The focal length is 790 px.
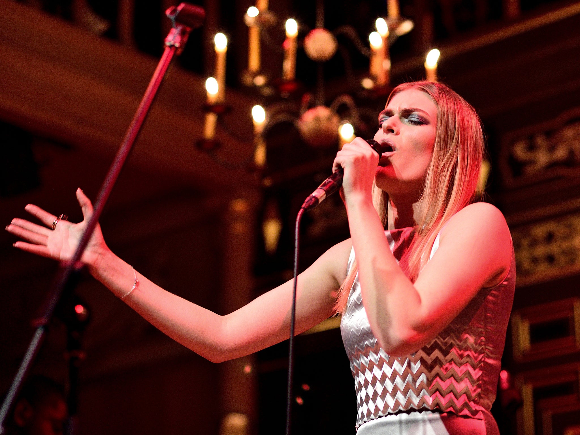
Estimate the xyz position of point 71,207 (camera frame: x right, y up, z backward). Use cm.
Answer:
(-210, 10, -758)

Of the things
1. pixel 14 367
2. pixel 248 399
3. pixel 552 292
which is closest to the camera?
pixel 552 292

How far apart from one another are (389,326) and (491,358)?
0.33 m

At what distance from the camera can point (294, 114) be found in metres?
6.22

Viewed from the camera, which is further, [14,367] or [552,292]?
[14,367]

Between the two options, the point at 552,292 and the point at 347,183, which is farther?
the point at 552,292

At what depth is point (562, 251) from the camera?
188 inches

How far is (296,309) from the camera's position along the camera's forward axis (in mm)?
1911

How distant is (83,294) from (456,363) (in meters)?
6.24

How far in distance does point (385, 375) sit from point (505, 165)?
383 centimetres

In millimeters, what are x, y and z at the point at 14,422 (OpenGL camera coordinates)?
(-1084, -804, -3105)

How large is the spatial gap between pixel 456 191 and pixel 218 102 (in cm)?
225

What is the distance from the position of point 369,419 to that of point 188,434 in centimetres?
519

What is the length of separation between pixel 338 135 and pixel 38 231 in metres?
3.59

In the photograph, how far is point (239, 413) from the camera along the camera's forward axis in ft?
19.4

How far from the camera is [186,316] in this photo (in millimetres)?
1826

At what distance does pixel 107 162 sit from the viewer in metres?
6.68

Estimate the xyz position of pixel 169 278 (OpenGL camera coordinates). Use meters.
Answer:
(-1.07, -0.54, -7.01)

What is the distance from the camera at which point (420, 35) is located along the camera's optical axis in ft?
18.4

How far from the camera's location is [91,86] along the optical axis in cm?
557

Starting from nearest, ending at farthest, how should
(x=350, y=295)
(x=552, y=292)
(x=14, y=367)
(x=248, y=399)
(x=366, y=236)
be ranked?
(x=366, y=236)
(x=350, y=295)
(x=552, y=292)
(x=248, y=399)
(x=14, y=367)

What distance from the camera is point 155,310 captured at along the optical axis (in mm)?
1798

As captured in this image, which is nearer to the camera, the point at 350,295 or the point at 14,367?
the point at 350,295
